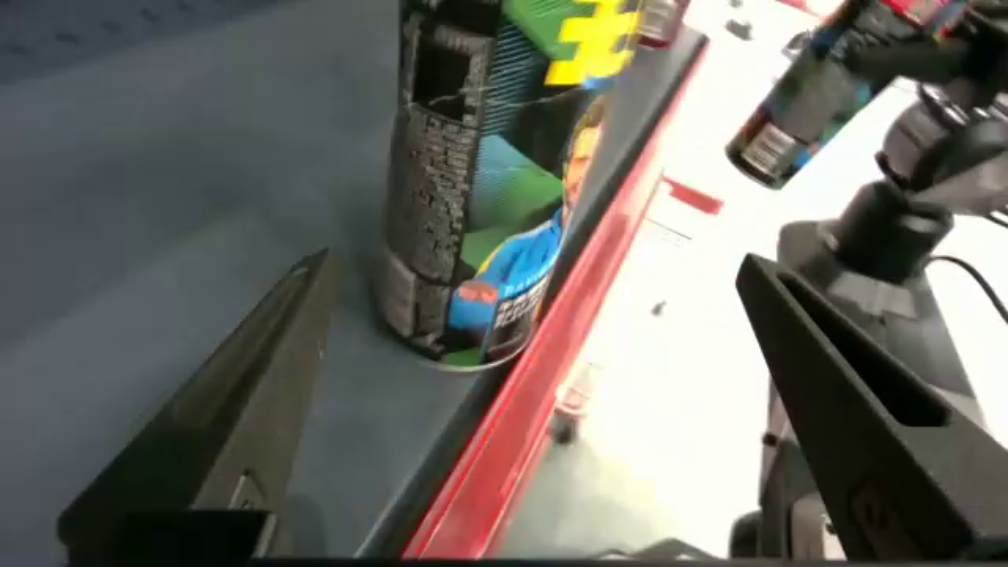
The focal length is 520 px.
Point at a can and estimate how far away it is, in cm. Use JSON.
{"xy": [501, 85], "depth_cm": 13.5}
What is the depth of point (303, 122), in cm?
30.0
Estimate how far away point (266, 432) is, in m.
0.088
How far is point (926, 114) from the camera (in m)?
0.404
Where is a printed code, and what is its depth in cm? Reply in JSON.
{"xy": [767, 155], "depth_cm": 43.3}
